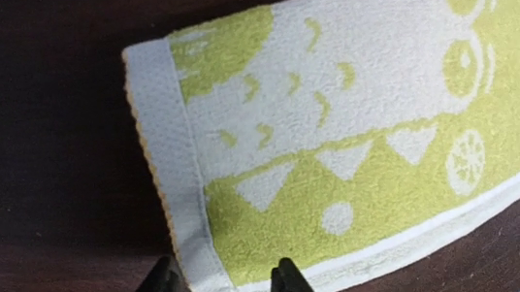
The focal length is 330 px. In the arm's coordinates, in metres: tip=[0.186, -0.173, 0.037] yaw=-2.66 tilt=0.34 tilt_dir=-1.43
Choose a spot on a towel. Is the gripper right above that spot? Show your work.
Towel: at (331, 130)
Where the gripper would land: (218, 242)
Gap right in the image ~ 0.041 m
Gap up in the image ~ 0.042 m
Image right, in the arm's axes = (cos(yaw), sin(yaw)) = (cos(-2.66), sin(-2.66)) = (-0.886, -0.463)
Image up, in the arm's axes = (-sin(yaw), cos(yaw)) = (0.463, -0.886)
Move = gap right * image right + gap up * image up = 0.041 * (-0.886, -0.463) + 0.042 * (0.463, -0.886) = (-0.017, -0.056) m
Goal = tip + move = (0.186, -0.173) + (-0.017, -0.056) = (0.169, -0.229) m
Length of the move = sqrt((-0.017)**2 + (-0.056)**2) = 0.059 m
Lined up (within 0.02 m)? 0.059 >= 0.02, so no
